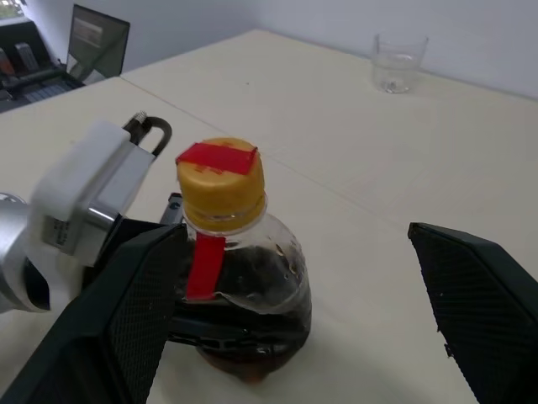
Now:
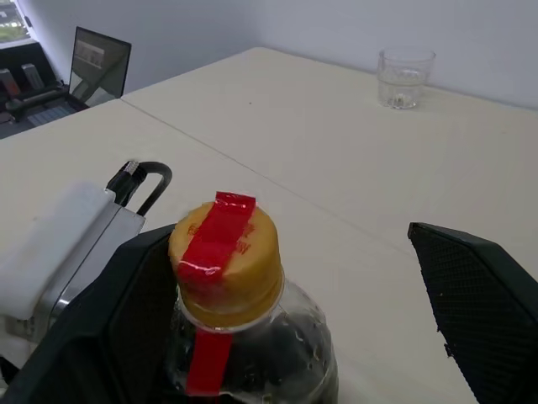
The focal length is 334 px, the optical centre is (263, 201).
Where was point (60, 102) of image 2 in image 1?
[57, 81]
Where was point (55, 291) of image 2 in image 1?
[87, 201]
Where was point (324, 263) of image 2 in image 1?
[316, 230]
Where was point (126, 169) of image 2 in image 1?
[137, 118]
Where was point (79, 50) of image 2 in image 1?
[77, 28]
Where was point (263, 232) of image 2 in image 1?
moved
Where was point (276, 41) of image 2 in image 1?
[274, 24]
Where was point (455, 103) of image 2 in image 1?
[446, 88]
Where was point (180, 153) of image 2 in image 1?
[179, 129]
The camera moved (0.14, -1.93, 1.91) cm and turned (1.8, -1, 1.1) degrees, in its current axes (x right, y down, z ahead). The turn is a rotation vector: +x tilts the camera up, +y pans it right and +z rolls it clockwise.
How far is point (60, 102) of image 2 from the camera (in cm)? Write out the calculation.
Same point in image 1: (57, 81)
Lens distortion: small
Without the rotation = (57, 81) rotated by (-1.8, 1, -1.1) degrees = (65, 98)
Parallax in x = 65 − 60 = 5 px, too small to triangulate
Estimated depth ≈ 94.5 cm
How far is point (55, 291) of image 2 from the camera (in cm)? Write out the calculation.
Same point in image 1: (87, 201)
Lens distortion: small
Without the rotation = (87, 201) rotated by (-1.8, 1, -1.1) degrees = (94, 215)
Parallax in y = 215 − 291 = -76 px
Pixels from centre = 215 − 201 = 14 px
Depth = (focal length × move down − pixels from centre × move ahead) / parallax = (334 × (-1.93) − 14 × 1.91) / (-76) = (-644.62 − 26.74) / (-76) = -671.36 / (-76) = 8.8 cm
